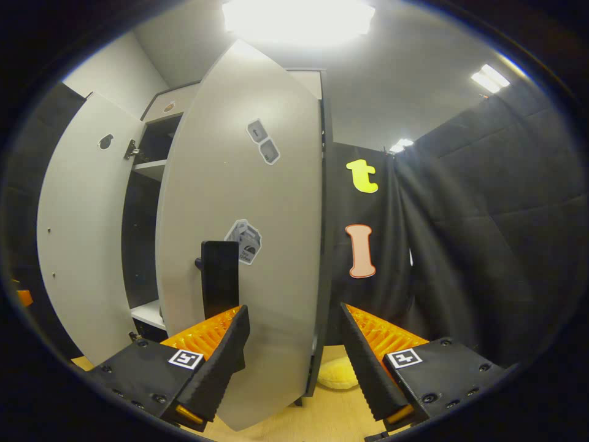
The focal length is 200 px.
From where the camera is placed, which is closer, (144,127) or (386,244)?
(144,127)

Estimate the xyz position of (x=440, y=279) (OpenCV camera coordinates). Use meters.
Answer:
(0.649, 0.290, 0.657)

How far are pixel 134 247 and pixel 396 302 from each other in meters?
1.146

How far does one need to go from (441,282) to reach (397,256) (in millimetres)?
305

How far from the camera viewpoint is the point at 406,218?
943mm

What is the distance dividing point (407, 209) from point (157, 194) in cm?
113.0

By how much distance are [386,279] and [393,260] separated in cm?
11.8

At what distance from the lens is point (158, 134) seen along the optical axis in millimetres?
436

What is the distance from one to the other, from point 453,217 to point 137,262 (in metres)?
1.156

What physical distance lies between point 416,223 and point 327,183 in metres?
0.788

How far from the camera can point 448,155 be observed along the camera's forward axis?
26.75 inches

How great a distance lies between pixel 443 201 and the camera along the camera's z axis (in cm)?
71.0

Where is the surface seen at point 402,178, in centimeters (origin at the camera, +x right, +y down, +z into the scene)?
(64.3, -29.1, 101.7)

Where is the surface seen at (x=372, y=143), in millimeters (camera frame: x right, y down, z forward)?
(556, -631, 1234)

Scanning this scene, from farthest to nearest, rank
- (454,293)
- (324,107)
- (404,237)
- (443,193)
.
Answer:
(404,237)
(443,193)
(454,293)
(324,107)

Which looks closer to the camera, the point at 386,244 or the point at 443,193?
the point at 443,193

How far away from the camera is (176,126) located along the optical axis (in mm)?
430

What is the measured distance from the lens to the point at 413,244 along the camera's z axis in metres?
0.865

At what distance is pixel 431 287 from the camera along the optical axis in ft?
2.269

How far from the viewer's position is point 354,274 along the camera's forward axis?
894mm

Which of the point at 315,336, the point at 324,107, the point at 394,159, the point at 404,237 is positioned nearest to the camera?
the point at 315,336

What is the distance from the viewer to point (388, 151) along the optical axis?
3.932 feet
